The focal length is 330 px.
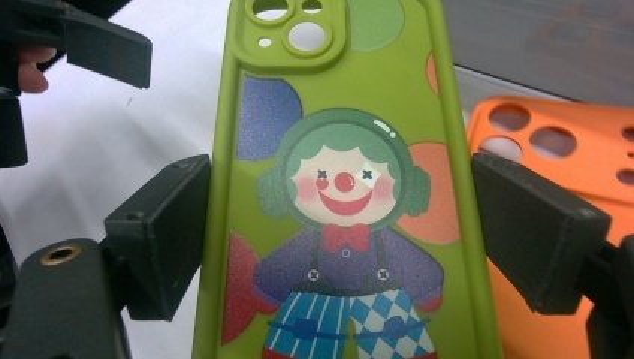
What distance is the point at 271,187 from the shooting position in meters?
0.084

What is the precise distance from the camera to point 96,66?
15.8 cm

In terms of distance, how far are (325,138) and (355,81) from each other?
0.020m

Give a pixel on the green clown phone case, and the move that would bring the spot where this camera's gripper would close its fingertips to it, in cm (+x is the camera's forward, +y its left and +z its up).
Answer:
(340,186), offset (-2.9, 0.3, 0.5)

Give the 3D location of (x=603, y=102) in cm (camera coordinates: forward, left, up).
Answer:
(14.5, -12.9, 3.5)

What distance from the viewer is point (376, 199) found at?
8.2 cm

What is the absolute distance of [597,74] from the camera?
0.153 m

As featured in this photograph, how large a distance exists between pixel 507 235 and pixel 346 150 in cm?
4.3

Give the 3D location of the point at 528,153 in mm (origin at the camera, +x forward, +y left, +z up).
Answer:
(134, -88, 11)

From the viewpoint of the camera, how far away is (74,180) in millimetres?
241

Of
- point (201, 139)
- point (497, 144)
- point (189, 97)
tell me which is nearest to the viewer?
point (497, 144)

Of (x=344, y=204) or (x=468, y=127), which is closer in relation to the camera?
(x=344, y=204)

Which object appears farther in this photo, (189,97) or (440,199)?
(189,97)

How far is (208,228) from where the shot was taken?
81mm

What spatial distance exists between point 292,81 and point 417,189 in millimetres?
47

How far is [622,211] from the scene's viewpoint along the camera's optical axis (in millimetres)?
116

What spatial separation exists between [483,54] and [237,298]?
0.180 metres

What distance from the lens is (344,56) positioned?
0.318ft
